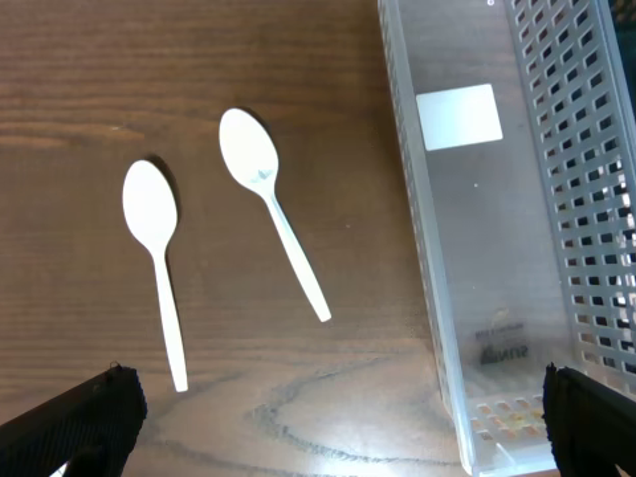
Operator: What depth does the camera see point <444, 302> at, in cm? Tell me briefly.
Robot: Somewhere near 23.4 centimeters.
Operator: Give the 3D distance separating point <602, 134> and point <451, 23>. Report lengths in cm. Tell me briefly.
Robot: Looks like 15.2 centimeters.
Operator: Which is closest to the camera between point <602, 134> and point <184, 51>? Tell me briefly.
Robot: That would be point <602, 134>.
